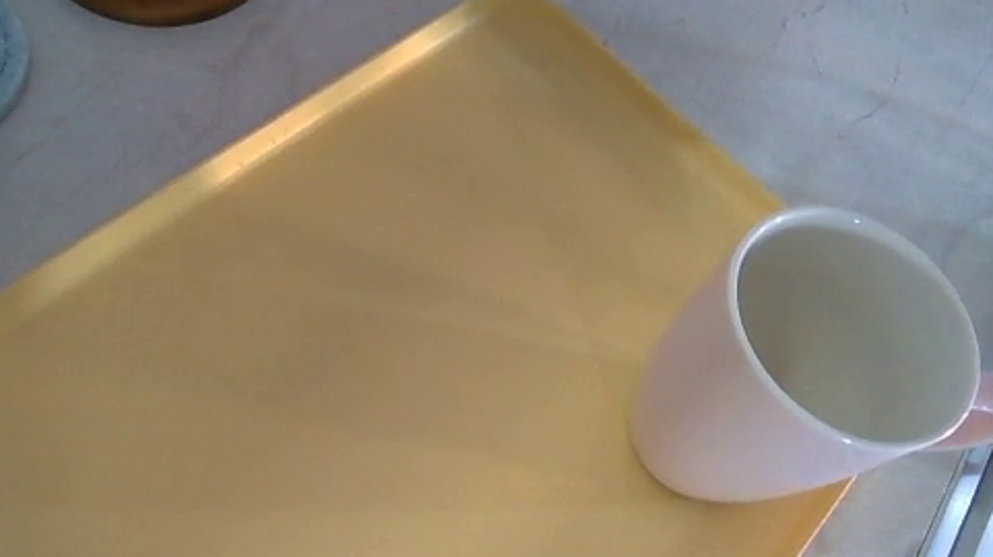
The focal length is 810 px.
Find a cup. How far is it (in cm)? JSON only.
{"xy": [826, 366], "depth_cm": 28.3}
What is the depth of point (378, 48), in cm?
37.8
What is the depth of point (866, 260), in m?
0.261
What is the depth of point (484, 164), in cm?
36.0
